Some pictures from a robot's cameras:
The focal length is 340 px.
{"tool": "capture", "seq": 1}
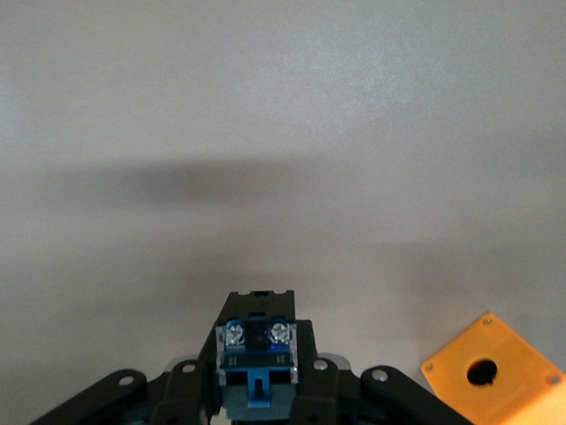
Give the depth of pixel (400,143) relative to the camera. Close to 234 millimeters.
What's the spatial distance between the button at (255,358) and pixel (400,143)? Estimated: 175 millimeters.
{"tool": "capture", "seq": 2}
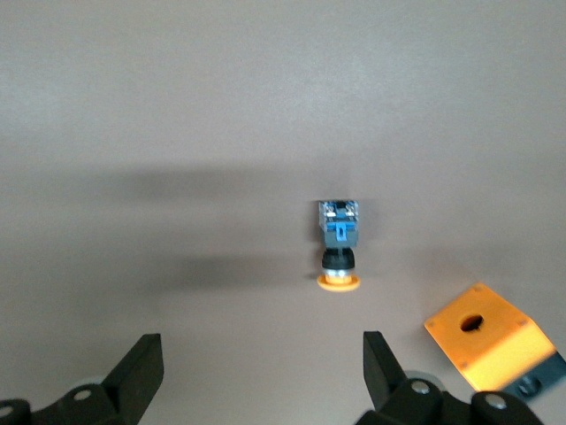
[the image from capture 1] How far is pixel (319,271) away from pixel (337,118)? 110 millimeters or so.
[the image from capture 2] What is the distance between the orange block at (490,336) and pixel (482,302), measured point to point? approx 41 millimeters
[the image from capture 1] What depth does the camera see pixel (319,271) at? About 254 millimeters.
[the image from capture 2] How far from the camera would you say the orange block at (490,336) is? Depth: 280 millimeters.
